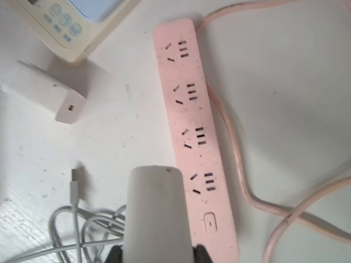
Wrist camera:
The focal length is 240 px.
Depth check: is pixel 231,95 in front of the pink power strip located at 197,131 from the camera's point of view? no
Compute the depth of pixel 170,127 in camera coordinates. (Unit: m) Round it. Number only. 0.24
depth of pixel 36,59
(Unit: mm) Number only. 252
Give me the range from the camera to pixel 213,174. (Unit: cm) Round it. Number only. 23
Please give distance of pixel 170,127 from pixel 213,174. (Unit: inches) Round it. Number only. 2
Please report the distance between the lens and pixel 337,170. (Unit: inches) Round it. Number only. 11
